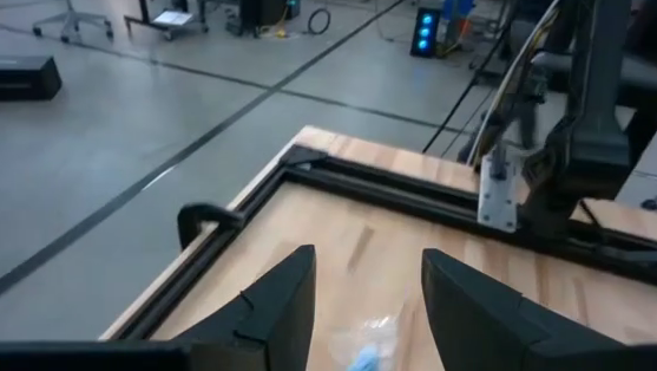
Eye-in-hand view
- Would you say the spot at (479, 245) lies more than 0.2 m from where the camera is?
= yes
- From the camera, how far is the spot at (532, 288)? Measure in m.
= 0.44
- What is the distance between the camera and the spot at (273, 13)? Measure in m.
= 4.24
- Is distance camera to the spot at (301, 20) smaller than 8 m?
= yes
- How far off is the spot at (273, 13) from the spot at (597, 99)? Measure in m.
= 4.32
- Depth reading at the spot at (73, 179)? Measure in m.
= 1.95
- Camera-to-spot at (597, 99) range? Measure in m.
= 0.41
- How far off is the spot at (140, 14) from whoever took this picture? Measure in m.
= 4.07
